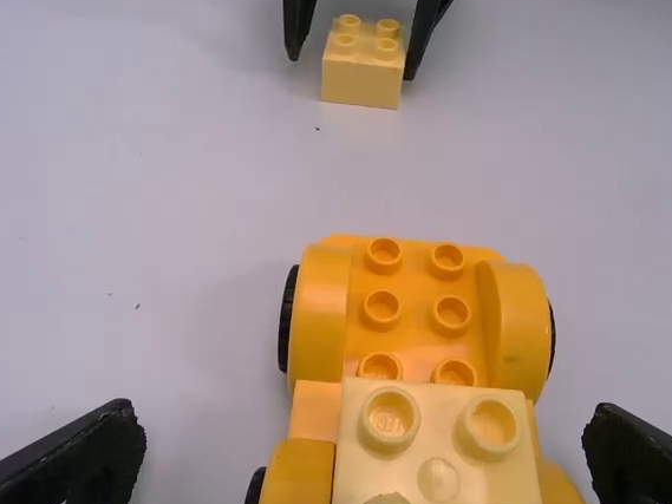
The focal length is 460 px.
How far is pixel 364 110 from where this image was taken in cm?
19.3

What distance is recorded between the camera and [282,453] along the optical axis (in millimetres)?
76

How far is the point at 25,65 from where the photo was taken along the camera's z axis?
0.659 ft

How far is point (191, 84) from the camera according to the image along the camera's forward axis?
198 mm

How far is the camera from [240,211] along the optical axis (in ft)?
0.507

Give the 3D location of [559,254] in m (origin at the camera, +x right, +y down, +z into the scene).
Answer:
(0.075, 0.001, 0.150)

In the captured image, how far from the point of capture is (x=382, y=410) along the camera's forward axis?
0.246 feet

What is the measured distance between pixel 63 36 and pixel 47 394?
176 millimetres

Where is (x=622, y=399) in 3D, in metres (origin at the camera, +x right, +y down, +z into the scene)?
(0.078, 0.040, 0.119)

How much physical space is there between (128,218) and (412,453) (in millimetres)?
119

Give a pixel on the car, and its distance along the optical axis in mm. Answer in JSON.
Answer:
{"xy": [417, 289], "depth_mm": 112}

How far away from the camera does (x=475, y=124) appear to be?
0.627ft

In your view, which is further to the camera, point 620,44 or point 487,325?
point 620,44

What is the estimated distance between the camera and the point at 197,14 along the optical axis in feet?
0.773

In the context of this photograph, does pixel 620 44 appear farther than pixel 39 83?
Yes

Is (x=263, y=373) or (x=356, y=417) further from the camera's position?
(x=263, y=373)

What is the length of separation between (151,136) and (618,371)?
17.5 centimetres

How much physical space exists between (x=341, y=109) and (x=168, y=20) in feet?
0.352
